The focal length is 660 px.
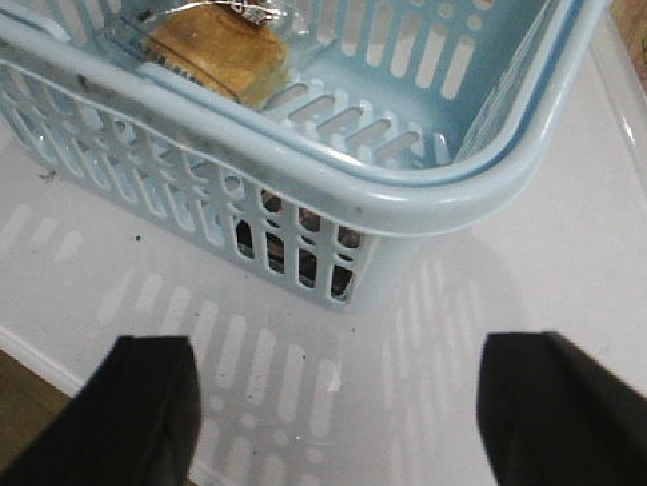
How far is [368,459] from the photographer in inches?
14.08

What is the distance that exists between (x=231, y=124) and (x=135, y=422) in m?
0.149

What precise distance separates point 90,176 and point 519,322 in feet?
0.888

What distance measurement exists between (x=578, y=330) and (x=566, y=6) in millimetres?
207

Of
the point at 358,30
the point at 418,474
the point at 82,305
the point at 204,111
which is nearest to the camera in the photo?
the point at 204,111

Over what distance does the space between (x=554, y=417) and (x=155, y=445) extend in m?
0.053

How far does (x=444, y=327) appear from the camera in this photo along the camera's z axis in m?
0.395

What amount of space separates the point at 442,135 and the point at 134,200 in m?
0.211

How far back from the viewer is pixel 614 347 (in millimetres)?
397

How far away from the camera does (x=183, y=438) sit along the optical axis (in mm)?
104

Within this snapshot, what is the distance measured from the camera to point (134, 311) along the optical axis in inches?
15.14

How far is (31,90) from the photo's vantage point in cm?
31.7

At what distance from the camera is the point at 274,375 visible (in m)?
0.374

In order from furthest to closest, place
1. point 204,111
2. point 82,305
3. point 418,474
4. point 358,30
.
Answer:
point 358,30 > point 82,305 > point 418,474 > point 204,111

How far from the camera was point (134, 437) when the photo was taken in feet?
0.279

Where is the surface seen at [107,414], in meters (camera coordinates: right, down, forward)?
(-0.029, 0.023, 0.090)

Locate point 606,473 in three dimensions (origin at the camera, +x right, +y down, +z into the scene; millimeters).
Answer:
(34, 28, 82)

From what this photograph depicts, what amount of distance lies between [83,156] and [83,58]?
14.8cm

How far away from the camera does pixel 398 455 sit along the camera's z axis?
359 mm

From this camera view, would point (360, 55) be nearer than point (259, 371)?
No

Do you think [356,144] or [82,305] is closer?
[82,305]

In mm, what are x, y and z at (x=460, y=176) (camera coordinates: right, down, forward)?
(47, -22, 221)
